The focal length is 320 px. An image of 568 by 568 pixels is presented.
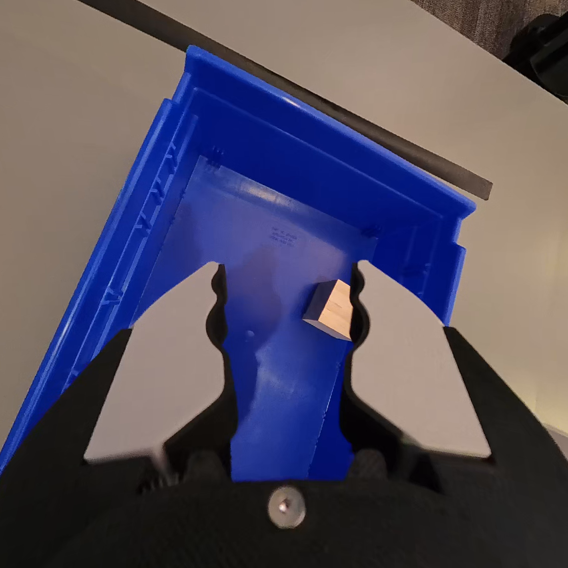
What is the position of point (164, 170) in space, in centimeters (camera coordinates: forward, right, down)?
(19.9, -7.3, -7.0)

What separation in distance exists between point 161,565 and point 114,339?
0.193 ft

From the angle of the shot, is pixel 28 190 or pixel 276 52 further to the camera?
pixel 276 52

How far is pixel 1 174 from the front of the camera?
23.4 cm

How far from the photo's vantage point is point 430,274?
24.1 cm

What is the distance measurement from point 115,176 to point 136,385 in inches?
9.11

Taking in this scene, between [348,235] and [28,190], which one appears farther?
[348,235]

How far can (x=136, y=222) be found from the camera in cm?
18.6

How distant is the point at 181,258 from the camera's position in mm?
265

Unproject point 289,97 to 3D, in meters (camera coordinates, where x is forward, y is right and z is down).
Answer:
(0.191, 0.004, -0.112)

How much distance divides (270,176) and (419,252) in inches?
5.48

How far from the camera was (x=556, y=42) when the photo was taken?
136.6 centimetres

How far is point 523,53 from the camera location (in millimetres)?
609

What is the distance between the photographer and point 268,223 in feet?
0.944

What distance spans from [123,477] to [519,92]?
0.540 meters

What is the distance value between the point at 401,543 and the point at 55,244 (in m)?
0.278

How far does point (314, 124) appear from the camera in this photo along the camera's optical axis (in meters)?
0.202

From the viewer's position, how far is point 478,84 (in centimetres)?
37.3

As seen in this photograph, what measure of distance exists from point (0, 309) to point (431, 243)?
31.9 cm

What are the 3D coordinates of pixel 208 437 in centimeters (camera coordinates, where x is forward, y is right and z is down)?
(7.1, -1.6, 3.3)
